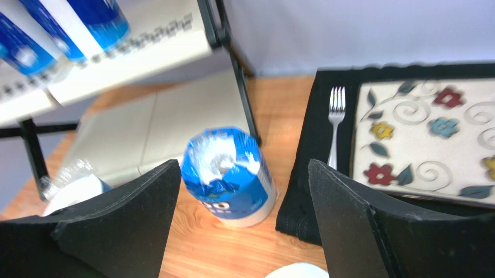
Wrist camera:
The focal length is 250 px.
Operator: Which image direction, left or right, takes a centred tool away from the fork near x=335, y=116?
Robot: left
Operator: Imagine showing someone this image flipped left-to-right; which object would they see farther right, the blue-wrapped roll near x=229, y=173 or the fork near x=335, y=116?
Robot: the blue-wrapped roll
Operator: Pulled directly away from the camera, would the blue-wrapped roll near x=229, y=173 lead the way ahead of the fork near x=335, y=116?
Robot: no
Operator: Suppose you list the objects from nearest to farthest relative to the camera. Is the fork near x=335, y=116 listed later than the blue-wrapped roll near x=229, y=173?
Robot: yes
